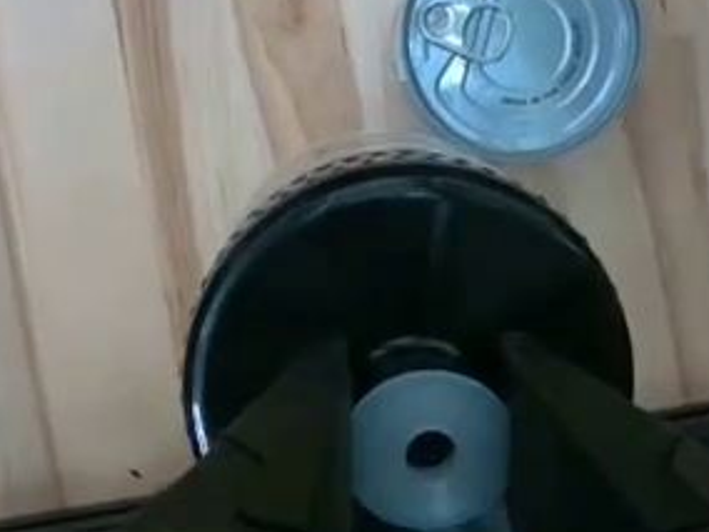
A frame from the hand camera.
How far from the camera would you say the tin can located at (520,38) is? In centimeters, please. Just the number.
27.9
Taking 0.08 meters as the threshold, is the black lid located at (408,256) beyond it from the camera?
yes
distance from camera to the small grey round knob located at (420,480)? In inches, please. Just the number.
3.7
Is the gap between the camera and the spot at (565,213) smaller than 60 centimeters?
yes
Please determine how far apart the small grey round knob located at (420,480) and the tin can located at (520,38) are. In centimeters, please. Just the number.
21.7
